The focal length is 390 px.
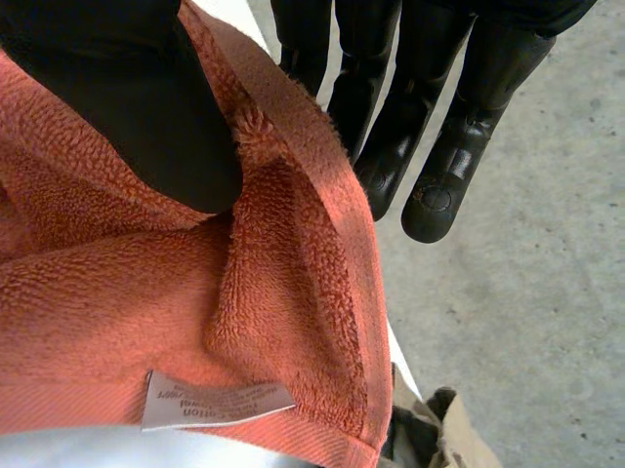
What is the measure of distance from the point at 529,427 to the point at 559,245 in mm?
291

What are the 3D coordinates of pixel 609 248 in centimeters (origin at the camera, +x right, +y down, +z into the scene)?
(42.0, 2.4, 53.1)

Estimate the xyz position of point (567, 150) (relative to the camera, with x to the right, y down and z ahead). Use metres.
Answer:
(0.368, -0.114, 0.542)

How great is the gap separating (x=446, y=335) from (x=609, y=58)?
46.1 cm

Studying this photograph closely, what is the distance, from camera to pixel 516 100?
0.56 metres

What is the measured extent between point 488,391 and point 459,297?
0.16m

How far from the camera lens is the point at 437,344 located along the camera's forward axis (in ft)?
2.12

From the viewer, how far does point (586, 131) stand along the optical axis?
0.53 m

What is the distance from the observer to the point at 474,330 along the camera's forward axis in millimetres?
618

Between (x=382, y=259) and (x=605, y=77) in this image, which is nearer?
(x=605, y=77)

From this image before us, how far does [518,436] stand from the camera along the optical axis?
60.4cm

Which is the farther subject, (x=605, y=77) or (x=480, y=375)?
(x=480, y=375)

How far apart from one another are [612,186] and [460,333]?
0.30m

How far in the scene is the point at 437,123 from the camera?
612mm

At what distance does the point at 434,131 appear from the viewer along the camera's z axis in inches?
24.23

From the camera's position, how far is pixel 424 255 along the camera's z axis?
0.64m

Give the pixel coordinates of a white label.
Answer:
(210, 402)
